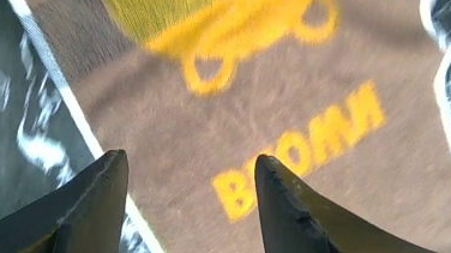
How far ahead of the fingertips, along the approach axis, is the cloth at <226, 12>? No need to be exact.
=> Still 153 millimetres.
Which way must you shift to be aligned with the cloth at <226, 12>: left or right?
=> That's right.
